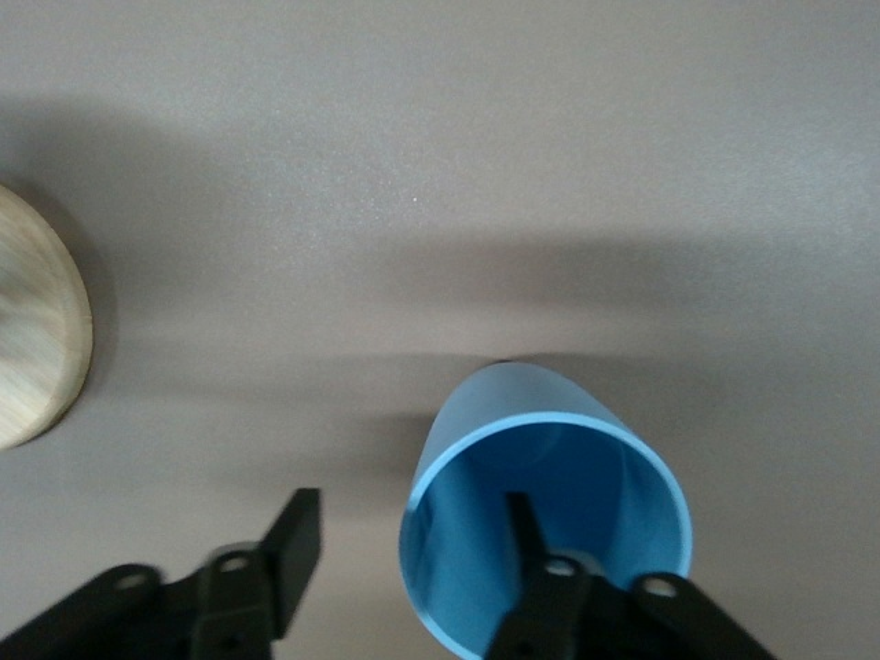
L/R offset to the blue cup near <630, 523>	2.8 inches to the right
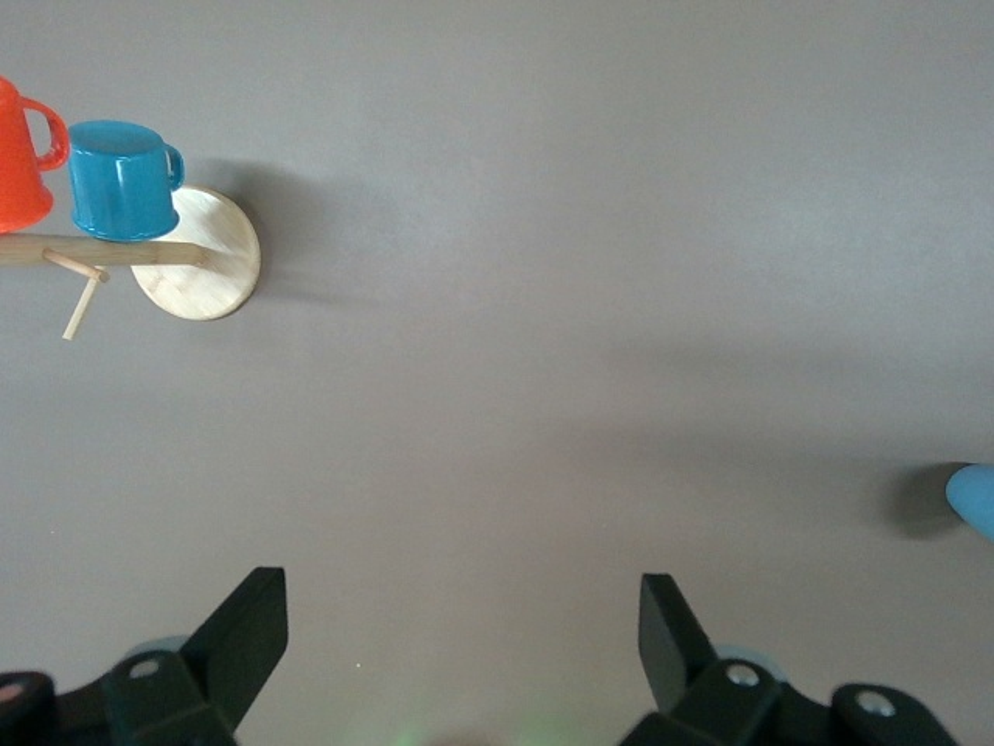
L/R offset to the blue cup near <126, 174>	10.6 inches to the left
